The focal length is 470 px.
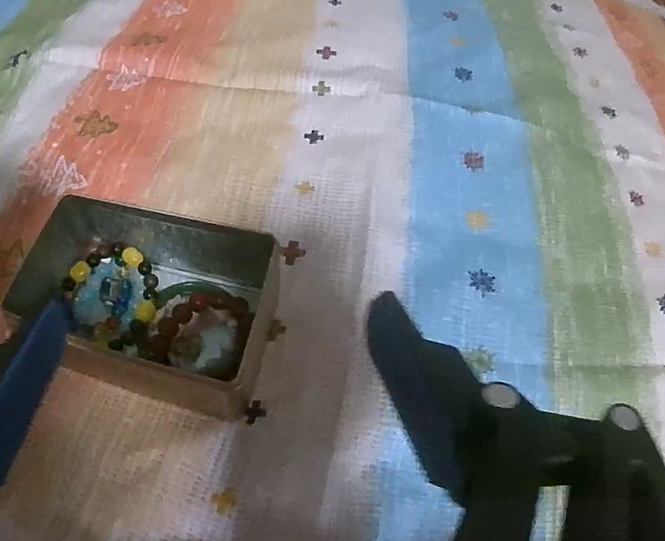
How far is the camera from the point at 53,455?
0.744ft

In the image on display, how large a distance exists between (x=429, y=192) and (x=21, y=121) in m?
0.37

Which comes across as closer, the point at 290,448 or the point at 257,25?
the point at 290,448

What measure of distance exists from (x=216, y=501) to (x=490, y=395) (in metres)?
0.20

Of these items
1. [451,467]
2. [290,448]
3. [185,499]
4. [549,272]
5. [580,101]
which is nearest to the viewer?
[451,467]

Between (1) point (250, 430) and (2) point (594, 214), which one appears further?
(2) point (594, 214)

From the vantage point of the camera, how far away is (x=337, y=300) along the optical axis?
31.0cm

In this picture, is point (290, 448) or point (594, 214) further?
point (594, 214)

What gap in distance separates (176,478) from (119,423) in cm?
4.8

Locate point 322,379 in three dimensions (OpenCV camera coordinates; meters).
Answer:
(-0.004, 0.066, 0.282)

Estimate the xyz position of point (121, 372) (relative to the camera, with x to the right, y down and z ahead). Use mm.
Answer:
(-109, 58, 231)

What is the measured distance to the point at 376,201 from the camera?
0.35 meters

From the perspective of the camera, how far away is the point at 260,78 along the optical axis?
41.0 cm

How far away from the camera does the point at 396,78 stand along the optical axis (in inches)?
16.74

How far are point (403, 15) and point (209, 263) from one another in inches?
15.09

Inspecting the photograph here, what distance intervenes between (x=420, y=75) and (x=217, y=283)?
0.29 meters

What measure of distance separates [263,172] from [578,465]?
32.0 centimetres

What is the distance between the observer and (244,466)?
0.25 m

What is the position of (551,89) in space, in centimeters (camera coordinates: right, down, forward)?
(24.8, -17.8, 45.0)

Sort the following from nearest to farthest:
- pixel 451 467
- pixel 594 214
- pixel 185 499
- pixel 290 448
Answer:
pixel 451 467 → pixel 185 499 → pixel 290 448 → pixel 594 214

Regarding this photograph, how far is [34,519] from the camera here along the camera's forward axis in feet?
0.65

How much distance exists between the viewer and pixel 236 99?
0.40 m

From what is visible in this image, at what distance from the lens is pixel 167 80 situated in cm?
39.7
